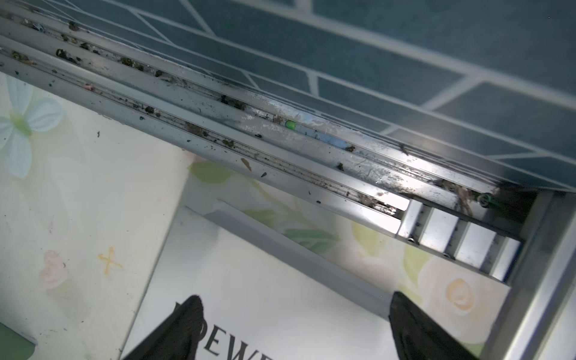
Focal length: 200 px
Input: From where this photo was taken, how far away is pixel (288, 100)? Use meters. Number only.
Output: 0.177
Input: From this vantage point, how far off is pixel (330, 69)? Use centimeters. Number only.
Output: 10.5
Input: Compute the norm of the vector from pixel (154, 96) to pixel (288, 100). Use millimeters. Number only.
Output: 151
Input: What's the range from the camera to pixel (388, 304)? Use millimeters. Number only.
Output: 140
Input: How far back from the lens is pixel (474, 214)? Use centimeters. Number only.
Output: 17.1
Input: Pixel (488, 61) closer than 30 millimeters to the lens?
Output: Nope
